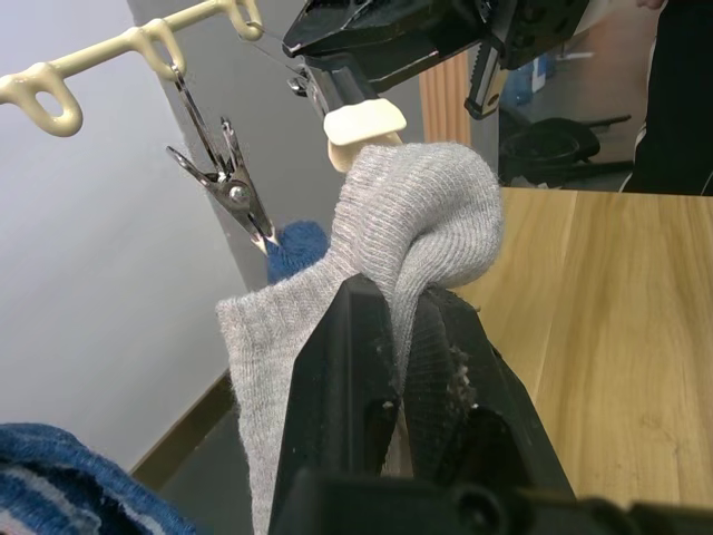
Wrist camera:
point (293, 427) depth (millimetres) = 64
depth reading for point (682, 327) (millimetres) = 317
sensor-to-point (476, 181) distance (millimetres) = 98
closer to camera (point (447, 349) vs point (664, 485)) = point (447, 349)
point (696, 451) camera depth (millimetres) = 245
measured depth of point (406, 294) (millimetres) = 89
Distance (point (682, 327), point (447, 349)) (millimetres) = 339
